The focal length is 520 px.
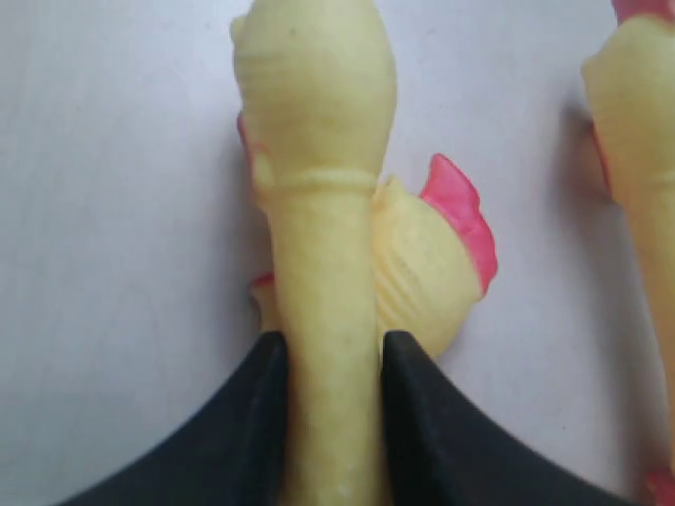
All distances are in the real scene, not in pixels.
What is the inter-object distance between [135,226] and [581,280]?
147mm

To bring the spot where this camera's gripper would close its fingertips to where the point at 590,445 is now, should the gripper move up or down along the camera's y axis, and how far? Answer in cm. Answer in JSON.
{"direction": "down", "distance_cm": 3.7}

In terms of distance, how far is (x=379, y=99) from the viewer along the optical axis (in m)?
0.105

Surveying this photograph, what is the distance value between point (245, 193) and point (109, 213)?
3.9cm

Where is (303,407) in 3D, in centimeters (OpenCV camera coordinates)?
(-0.6, 3.5, 10.2)

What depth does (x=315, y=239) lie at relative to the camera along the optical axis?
0.103m

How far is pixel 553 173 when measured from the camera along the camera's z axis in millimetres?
190

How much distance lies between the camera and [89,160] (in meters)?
0.150

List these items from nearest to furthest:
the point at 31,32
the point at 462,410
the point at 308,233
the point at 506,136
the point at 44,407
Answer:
the point at 462,410
the point at 308,233
the point at 44,407
the point at 31,32
the point at 506,136

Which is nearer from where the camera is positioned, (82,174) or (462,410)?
(462,410)

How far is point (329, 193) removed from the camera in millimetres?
104

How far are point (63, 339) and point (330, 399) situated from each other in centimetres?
7.9

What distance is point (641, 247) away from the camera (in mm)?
165

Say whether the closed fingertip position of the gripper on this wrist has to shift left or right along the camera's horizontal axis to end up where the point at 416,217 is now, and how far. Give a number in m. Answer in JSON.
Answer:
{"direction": "right", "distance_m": 0.021}

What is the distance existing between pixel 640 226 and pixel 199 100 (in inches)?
5.66

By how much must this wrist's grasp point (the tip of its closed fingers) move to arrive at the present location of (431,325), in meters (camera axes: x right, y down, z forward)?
(0.024, -0.009, 0.006)

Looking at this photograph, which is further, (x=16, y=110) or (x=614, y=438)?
(x=614, y=438)

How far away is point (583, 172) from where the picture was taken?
19.3cm

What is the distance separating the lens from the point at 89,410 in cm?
13.5

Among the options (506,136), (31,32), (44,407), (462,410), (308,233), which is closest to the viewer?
(462,410)

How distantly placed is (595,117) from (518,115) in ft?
0.084

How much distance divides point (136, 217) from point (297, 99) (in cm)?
7.4

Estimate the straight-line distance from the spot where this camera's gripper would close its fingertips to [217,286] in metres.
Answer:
0.048

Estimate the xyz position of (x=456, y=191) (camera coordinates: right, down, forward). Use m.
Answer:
(0.035, -0.011, 0.150)

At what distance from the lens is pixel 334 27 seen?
0.100m

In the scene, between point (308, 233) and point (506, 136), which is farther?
point (506, 136)

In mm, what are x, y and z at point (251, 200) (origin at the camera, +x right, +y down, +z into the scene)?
(-26, -9, 159)
